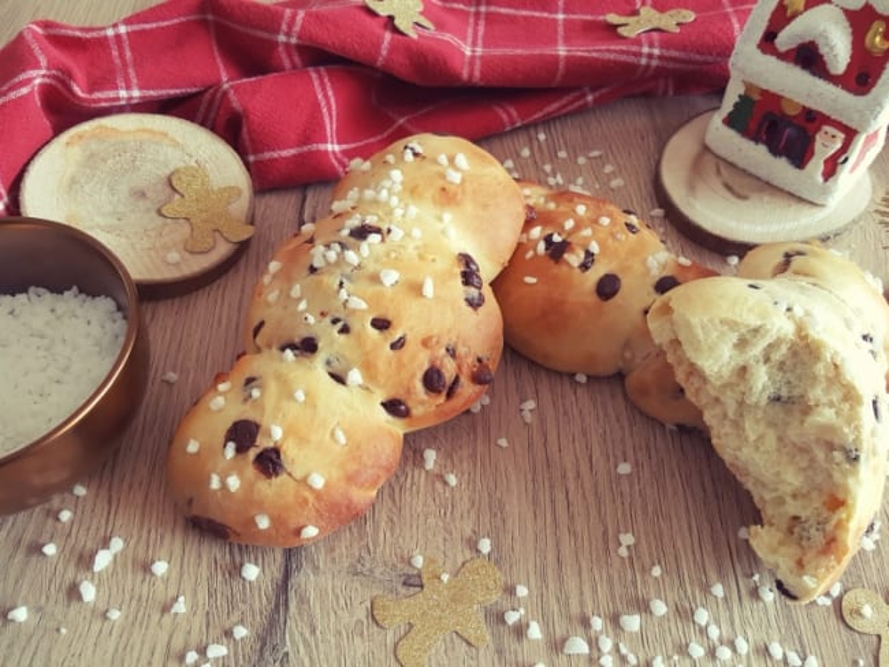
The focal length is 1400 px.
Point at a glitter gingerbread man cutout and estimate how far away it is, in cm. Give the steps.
Position in the image: (205, 209)
Edges: (173, 172), (233, 242)
Size in the image = √((233 - 173)² + (242 - 172)²) = 92 px
Real size ≈ 3.8 cm
Depth = focal length · real size / size in the image = 1400 · 3.8 / 92 = 57.8 cm
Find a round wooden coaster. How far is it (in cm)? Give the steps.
Position in the image: (138, 190)
Edges: (34, 157), (248, 234)
Size in the image = √((248 - 34)² + (234 - 157)²) = 227 px
Real size ≈ 9.5 cm
Depth = focal length · real size / size in the image = 1400 · 9.5 / 227 = 58.6 cm
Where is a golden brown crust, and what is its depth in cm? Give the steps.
Position in the image: (353, 345)
Edges: (222, 533), (488, 156)
Size in the image = √((488 - 222)² + (533 - 156)²) = 461 px
Real size ≈ 16.8 cm
Depth = focal length · real size / size in the image = 1400 · 16.8 / 461 = 51.0 cm
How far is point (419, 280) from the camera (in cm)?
51.5
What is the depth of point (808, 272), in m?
0.532
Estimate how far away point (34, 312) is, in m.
0.537
